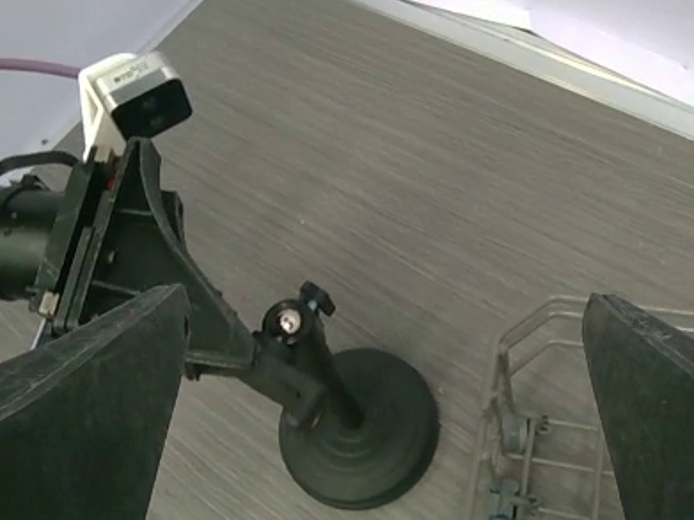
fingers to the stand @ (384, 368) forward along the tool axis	160mm.
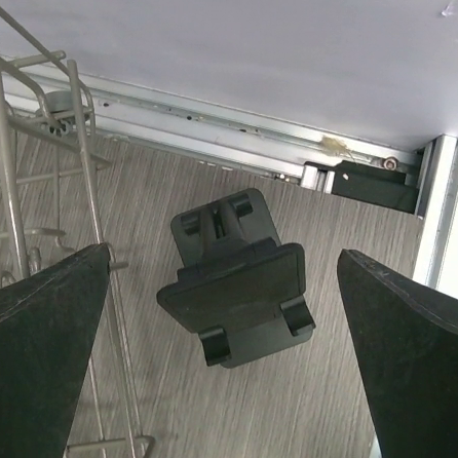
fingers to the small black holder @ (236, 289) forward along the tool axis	11mm.
